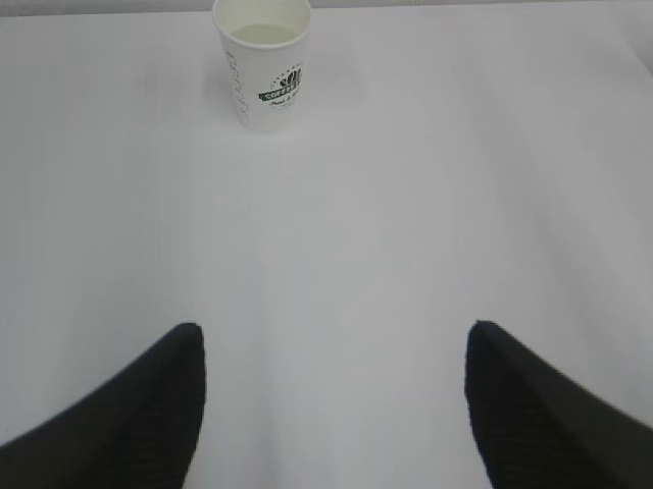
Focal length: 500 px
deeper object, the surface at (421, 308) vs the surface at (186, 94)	The surface at (186, 94).
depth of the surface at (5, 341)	37 cm.
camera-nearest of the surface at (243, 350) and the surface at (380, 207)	The surface at (243, 350).
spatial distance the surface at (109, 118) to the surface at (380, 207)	28 cm.
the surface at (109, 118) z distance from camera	50 cm.
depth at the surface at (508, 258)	44 cm.
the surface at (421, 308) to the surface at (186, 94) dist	33 cm.
